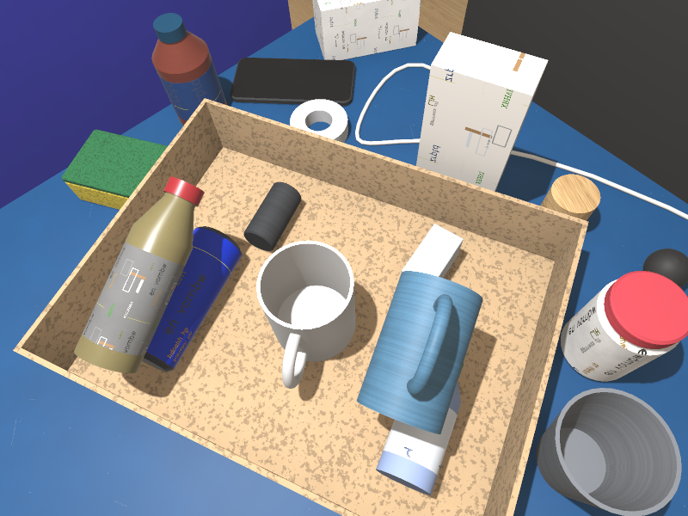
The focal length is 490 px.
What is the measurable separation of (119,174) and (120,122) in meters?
0.378

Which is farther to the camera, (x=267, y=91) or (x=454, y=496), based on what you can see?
(x=267, y=91)

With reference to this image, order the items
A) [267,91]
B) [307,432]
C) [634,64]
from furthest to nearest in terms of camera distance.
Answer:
1. [634,64]
2. [267,91]
3. [307,432]

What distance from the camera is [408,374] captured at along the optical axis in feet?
1.117

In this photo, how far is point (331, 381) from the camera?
17.85 inches

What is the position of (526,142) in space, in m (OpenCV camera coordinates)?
(0.213, -0.135, 0.577)

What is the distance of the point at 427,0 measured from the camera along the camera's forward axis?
2.067m

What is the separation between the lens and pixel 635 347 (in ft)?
1.214

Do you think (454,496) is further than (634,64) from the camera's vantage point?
No

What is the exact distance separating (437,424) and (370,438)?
10.4cm

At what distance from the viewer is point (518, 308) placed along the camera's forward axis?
0.480 metres

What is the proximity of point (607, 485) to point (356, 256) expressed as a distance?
0.294 metres

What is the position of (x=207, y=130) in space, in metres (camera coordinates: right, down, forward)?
(-0.150, -0.141, 0.544)

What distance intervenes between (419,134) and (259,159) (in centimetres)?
19.1

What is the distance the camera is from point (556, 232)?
463mm

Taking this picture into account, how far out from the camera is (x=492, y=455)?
1.376 feet

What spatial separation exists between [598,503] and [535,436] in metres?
0.101

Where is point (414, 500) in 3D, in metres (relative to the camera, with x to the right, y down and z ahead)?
(0.058, 0.199, 0.406)

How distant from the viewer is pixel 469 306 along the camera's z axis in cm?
35.6

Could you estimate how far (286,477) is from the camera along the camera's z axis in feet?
1.369

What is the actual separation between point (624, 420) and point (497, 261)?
0.184m

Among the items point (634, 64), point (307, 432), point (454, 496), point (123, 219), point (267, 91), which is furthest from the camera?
point (634, 64)
